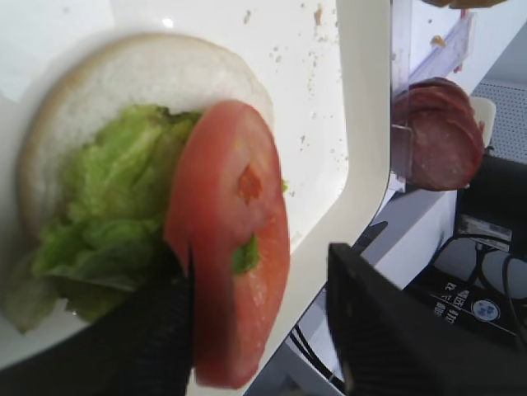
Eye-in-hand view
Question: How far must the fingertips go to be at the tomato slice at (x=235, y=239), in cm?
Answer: 2.1 centimeters.

